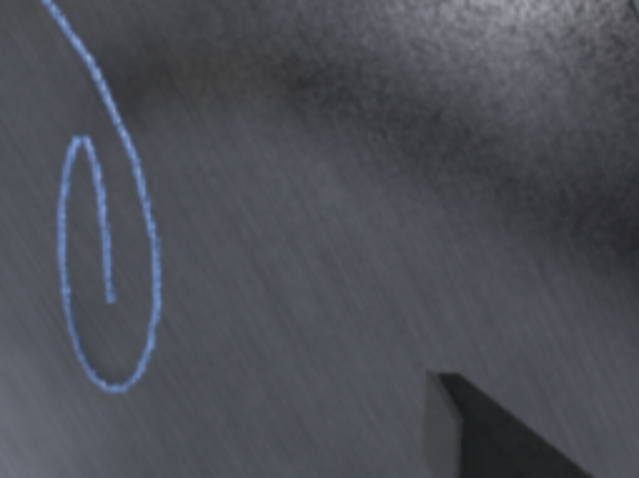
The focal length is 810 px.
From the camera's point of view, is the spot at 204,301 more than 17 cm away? Yes.
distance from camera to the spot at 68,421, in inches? 12.6 in.
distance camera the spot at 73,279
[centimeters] 30.1 cm.
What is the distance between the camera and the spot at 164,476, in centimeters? 33.4 cm.
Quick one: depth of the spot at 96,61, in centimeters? 27.4 cm.
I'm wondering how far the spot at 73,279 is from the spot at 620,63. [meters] 0.211 m.
